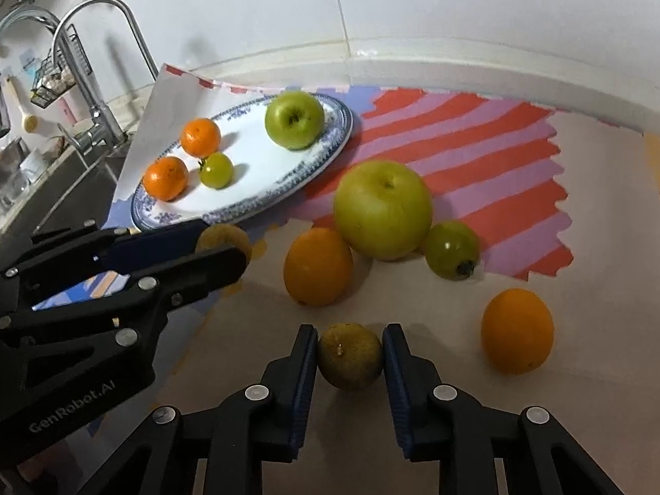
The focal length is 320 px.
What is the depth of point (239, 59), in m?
0.349
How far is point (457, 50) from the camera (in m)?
0.243
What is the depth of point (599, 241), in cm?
14.5
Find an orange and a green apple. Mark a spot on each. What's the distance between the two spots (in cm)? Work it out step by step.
Orange: at (516, 324), depth: about 10.4 cm
Green apple: at (383, 205), depth: about 13.5 cm
Difference in the image plane: about 6.8 cm
Depth difference = 13.5 - 10.4 = 3.1 cm
Total distance = sqrt(difference in the image plane^2 + depth difference^2) = sqrt(6.8^2 + 3.1^2) = 7.5 cm
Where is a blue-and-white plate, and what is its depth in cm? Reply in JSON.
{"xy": [269, 173], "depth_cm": 23.9}
